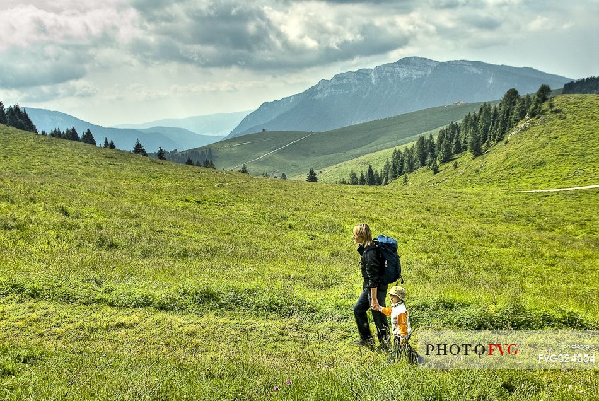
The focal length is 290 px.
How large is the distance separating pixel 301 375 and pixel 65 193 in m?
24.0

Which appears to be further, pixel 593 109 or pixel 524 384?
pixel 593 109

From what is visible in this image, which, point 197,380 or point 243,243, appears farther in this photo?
point 243,243

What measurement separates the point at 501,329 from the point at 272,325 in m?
5.63

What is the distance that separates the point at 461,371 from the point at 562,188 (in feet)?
201

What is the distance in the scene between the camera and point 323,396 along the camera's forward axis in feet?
11.8

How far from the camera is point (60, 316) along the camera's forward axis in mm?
7133

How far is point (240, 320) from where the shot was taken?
766 centimetres

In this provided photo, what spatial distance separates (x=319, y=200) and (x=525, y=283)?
21.2 m

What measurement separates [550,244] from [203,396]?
77.4ft

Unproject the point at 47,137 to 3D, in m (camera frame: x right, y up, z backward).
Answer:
(-48.36, 12.04, -56.00)

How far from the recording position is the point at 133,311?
7695 millimetres

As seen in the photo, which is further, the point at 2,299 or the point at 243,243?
the point at 243,243

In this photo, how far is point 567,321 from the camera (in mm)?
7348

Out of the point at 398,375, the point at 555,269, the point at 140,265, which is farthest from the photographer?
the point at 555,269

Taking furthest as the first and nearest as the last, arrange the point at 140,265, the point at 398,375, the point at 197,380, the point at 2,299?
the point at 140,265 > the point at 2,299 > the point at 197,380 > the point at 398,375

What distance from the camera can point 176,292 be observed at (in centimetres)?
865

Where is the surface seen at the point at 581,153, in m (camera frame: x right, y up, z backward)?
(58.59, 9.75, -60.56)

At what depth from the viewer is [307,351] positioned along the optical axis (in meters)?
6.24

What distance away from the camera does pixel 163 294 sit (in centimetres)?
846

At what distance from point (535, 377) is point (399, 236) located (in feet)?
51.3

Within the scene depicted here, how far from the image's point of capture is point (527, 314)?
291 inches

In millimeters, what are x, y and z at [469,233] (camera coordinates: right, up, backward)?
(12480, -2431, -21422)
